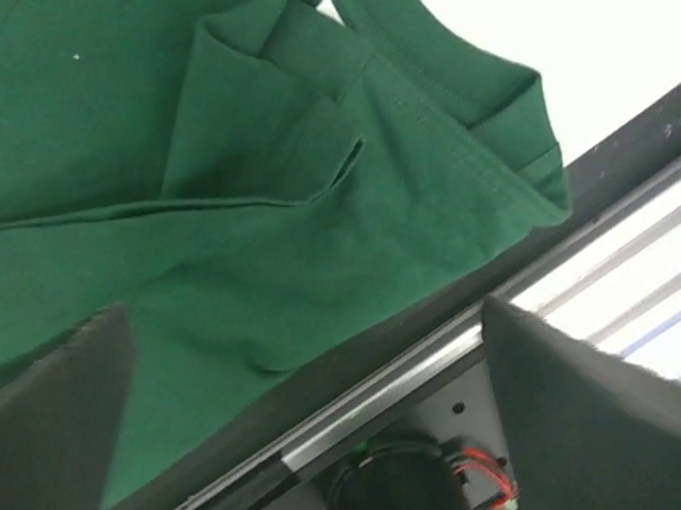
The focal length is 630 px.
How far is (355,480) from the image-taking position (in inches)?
11.27

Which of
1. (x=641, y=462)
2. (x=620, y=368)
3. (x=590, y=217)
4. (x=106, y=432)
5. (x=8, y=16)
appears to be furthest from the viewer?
(x=590, y=217)

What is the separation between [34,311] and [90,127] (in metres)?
0.085

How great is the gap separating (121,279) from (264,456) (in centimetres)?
11.8

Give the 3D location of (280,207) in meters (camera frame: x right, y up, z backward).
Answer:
(-0.024, 0.019, -0.254)

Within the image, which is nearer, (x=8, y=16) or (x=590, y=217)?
(x=8, y=16)

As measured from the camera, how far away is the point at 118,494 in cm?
29.7

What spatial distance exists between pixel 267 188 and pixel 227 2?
0.072 meters

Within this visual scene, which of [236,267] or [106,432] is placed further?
[236,267]

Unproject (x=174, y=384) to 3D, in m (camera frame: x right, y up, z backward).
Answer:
(-0.075, -0.058, -0.285)

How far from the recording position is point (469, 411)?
0.312m

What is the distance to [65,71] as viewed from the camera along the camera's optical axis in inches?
9.37

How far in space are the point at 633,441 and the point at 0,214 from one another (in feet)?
0.833

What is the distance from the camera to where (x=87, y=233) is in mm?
257

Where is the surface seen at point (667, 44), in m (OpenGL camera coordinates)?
(0.138, 0.090, -0.270)

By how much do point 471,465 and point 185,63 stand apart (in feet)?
0.766

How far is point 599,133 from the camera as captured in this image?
27.6 centimetres

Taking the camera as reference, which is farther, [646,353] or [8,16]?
[646,353]

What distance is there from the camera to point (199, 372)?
28.2 cm

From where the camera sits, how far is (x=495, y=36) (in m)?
0.262

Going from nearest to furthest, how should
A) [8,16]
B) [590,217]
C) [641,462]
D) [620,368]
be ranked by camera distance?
[641,462] < [620,368] < [8,16] < [590,217]

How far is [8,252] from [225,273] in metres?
0.091

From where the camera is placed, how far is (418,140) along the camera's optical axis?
0.794 feet
